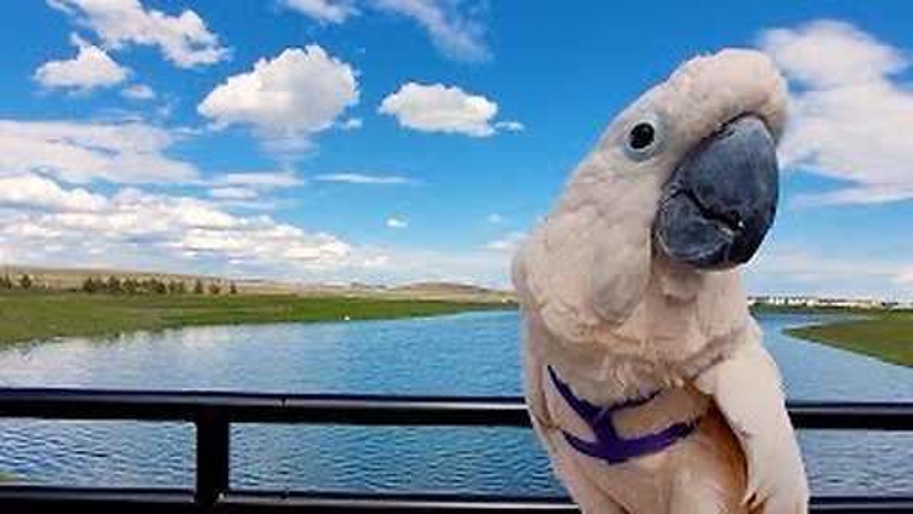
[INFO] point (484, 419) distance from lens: 120 centimeters
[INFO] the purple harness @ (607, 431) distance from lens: 85 centimeters
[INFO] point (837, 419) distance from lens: 119 centimeters
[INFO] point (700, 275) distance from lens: 81 centimeters
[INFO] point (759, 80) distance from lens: 79 centimeters
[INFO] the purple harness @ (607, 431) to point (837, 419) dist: 40 centimeters
